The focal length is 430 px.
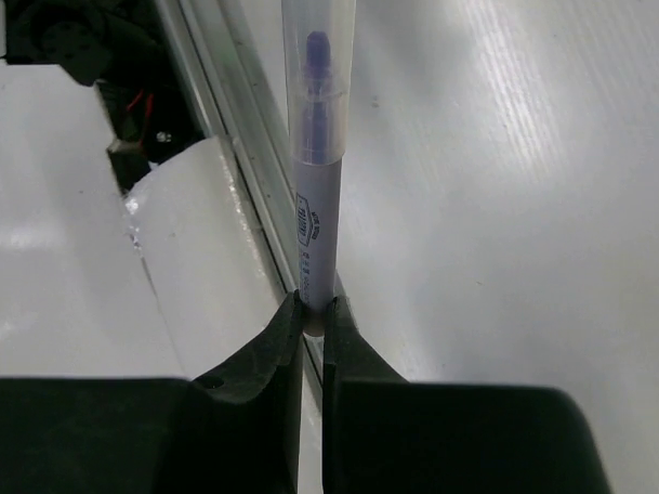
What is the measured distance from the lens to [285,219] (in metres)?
0.388

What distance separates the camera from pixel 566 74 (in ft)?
0.931

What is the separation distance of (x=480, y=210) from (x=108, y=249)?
403 millimetres

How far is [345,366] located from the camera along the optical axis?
0.083 meters

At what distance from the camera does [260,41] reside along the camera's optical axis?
37.6 centimetres

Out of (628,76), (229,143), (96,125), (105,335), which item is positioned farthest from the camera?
(105,335)

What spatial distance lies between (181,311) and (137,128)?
19.4cm

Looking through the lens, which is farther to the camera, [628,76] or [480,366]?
[480,366]

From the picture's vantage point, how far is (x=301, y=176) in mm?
91

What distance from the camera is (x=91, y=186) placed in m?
0.484

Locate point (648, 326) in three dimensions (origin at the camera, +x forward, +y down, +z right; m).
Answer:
(0.281, 0.054, 0.216)

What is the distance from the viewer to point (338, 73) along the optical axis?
2.88 inches

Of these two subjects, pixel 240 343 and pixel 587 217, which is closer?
pixel 587 217

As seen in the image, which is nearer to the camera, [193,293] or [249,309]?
[249,309]

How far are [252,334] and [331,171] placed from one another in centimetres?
34.4

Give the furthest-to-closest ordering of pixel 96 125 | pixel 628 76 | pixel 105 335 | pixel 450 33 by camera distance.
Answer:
pixel 105 335, pixel 96 125, pixel 450 33, pixel 628 76

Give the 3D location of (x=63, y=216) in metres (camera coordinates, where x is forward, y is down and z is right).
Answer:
(0.510, -0.037, -0.320)

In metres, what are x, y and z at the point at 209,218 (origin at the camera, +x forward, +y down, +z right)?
(0.416, -0.028, -0.117)

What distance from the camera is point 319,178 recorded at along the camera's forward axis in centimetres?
8.9

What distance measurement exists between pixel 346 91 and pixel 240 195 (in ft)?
1.101

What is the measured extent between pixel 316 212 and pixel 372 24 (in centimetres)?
29.2

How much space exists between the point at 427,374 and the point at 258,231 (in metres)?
0.198

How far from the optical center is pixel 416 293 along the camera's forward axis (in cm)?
34.5
